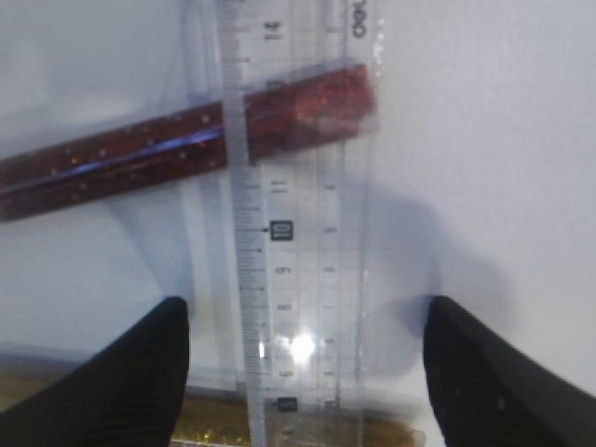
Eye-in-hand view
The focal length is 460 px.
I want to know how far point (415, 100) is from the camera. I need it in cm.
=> 9.7 cm.
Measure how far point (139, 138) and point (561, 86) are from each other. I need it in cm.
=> 8.7 cm.
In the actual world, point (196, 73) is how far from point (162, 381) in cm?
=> 6.7 cm.
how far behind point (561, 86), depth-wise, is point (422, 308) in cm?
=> 2.6 cm.
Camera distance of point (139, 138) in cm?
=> 9.5 cm.
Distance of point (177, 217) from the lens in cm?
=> 11.2 cm.
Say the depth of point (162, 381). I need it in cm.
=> 10.0 cm.
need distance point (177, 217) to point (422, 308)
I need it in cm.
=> 6.7 cm.
